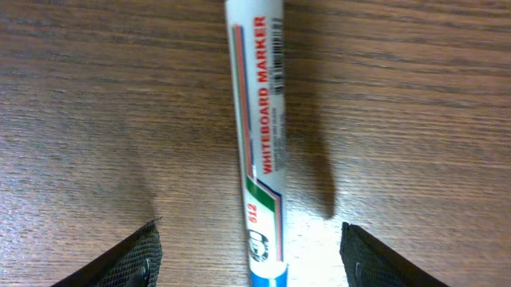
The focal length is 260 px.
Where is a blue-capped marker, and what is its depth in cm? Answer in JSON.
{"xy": [254, 15], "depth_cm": 6.8}
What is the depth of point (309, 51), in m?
0.087
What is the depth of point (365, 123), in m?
0.096
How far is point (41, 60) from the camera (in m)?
0.083
